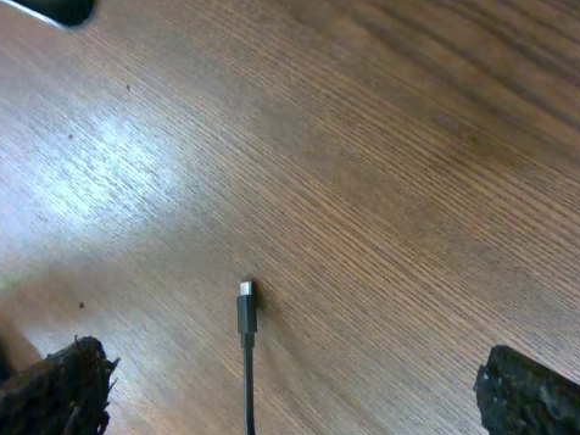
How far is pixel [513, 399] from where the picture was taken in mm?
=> 81 mm
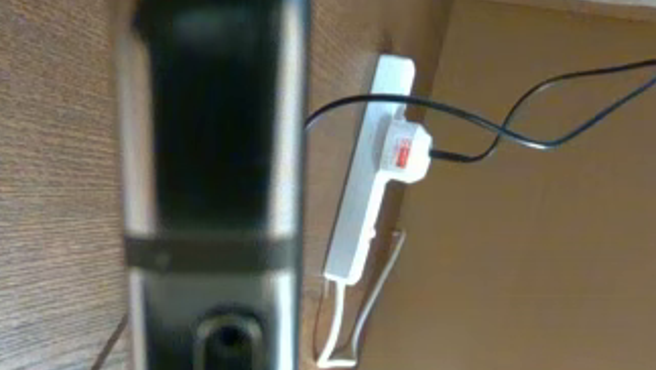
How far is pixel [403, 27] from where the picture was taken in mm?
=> 678 mm
